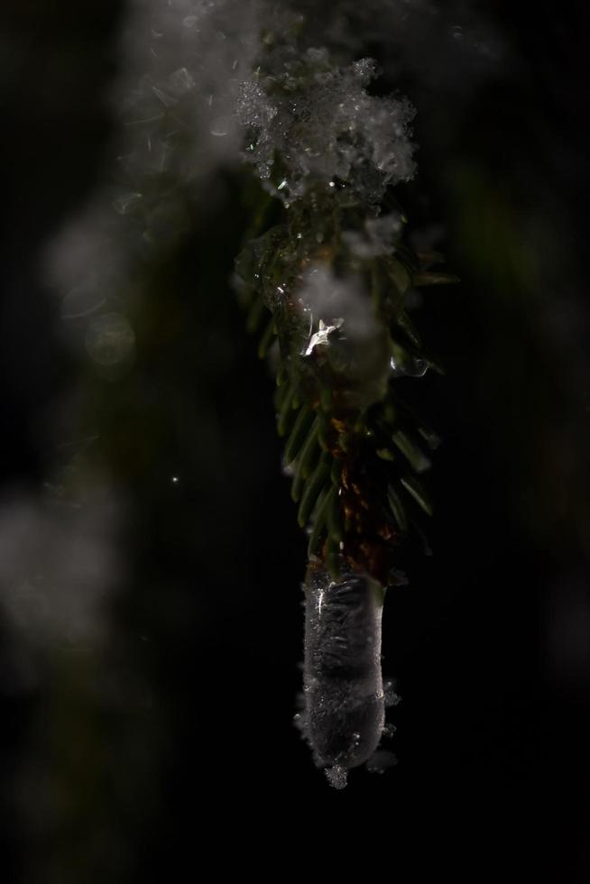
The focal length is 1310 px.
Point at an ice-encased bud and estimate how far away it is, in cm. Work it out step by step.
Location: (342, 669)
Edges: (344, 568), (344, 785)
Size in the image = 785 - 568 = 217 px
Physical size ≈ 2.8 cm
Distance from the camera = focal length · physical size / size in the image = 1310 · 2.8 / 217 = 16.9 cm
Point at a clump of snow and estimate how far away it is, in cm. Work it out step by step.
Location: (325, 126)
Edges: (240, 96), (413, 161)
Size in the image = √((413 - 240)² + (161 - 96)²) = 185 px
Physical size ≈ 2.2 cm
Distance from the camera = focal length · physical size / size in the image = 1310 · 2.2 / 185 = 15.6 cm
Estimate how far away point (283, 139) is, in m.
0.16
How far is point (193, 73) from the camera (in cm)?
18.4
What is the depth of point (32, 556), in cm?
21.7
